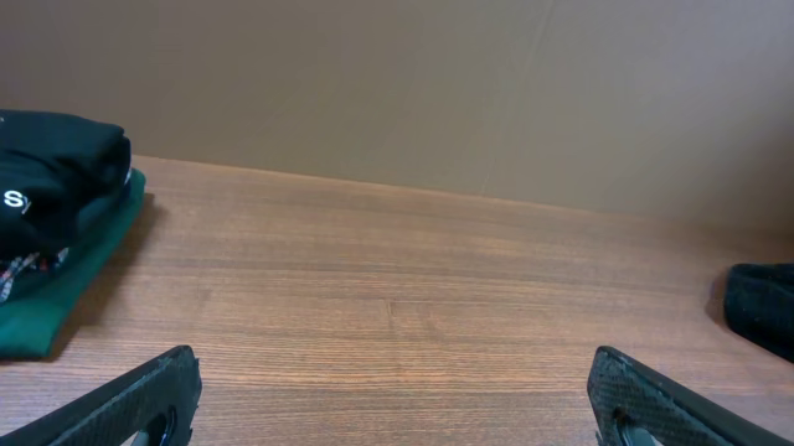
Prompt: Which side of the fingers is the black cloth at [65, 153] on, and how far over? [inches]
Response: Left by 11.0 in.

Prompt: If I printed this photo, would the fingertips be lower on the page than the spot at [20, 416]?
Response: No.

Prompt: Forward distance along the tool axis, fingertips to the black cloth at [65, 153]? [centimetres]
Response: 25.5 cm.

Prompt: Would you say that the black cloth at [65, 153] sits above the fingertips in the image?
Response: Yes.

